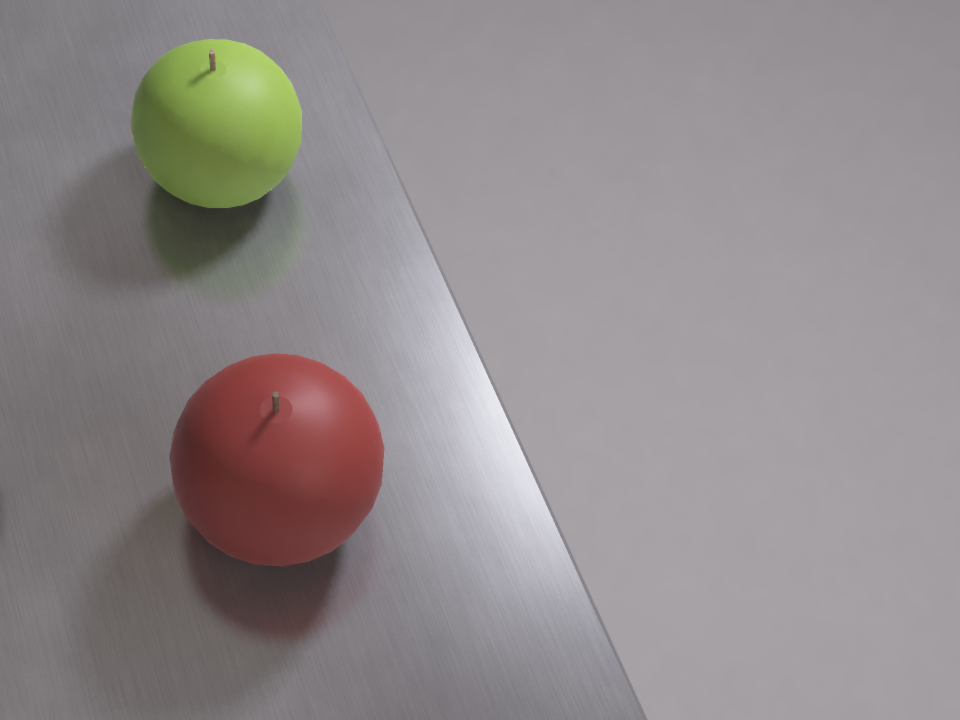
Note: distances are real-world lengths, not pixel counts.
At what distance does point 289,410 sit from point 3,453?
13.6 centimetres

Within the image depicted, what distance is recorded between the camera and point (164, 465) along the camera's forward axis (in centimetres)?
58.1

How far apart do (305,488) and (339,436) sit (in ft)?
0.074

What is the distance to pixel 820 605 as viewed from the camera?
146.2 cm

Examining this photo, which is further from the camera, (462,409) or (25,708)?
(462,409)

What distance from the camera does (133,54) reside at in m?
0.696

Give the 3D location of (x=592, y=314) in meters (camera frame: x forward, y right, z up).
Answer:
(1.626, 0.125, 0.051)

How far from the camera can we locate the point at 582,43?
185.1 cm

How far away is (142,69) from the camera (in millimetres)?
691

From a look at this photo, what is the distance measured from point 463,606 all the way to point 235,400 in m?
0.121

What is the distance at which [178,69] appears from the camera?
607 mm

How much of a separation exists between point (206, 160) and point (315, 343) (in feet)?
0.289

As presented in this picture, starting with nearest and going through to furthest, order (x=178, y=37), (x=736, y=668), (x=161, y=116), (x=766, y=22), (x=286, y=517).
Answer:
(x=286, y=517)
(x=161, y=116)
(x=178, y=37)
(x=736, y=668)
(x=766, y=22)

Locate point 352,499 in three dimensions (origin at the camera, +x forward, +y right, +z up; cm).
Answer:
(52.3, -4.6, -5.0)

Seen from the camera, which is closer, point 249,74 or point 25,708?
point 25,708

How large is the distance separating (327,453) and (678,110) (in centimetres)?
136.8

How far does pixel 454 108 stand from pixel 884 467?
659mm

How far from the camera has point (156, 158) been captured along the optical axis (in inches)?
24.06

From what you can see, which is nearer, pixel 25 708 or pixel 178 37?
pixel 25 708

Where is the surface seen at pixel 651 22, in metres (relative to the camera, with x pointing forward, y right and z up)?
(1.883, 0.221, 0.434)

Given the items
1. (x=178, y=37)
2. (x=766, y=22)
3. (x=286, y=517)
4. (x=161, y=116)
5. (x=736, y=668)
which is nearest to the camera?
(x=286, y=517)

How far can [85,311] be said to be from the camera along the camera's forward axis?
24.24 inches

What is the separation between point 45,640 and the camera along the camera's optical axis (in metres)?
0.537
